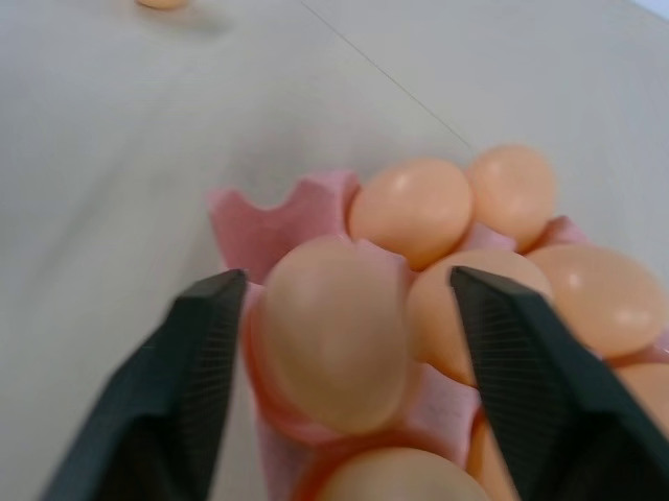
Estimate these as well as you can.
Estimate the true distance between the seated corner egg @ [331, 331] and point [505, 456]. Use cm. 5
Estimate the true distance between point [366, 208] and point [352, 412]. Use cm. 8
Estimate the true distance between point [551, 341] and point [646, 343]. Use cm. 10
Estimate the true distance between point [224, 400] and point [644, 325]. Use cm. 13
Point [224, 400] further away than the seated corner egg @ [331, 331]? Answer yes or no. No.
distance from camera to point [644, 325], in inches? 5
